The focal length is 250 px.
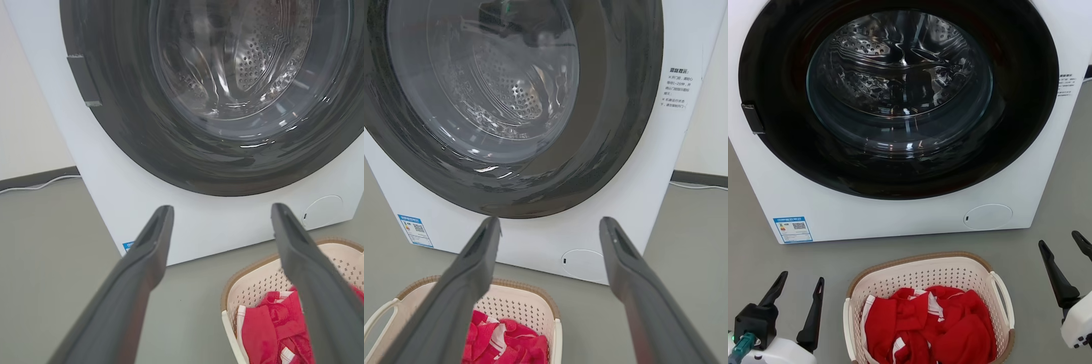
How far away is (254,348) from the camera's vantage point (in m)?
0.390

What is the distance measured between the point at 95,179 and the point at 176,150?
0.451ft

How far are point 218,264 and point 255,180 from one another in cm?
25.4

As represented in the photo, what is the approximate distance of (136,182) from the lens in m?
0.420

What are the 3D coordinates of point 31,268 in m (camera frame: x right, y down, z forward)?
(-0.340, 0.199, 0.609)

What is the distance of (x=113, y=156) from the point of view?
386 mm

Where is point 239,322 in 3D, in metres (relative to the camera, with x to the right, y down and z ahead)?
(0.099, 0.248, 0.410)

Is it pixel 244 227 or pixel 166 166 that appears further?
pixel 244 227

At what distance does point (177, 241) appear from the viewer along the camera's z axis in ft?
1.706

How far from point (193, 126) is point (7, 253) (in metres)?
0.585

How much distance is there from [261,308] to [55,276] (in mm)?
454

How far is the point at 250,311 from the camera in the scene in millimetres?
430

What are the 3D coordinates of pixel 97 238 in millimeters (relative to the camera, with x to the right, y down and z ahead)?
(-214, 146, 668)

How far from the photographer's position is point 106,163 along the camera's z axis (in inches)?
15.46

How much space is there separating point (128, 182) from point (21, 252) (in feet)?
1.375

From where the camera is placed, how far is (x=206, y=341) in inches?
17.25

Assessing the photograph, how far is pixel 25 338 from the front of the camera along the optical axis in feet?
1.578

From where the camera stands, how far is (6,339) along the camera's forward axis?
483 mm

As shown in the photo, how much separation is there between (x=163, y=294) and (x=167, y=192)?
23.6 cm
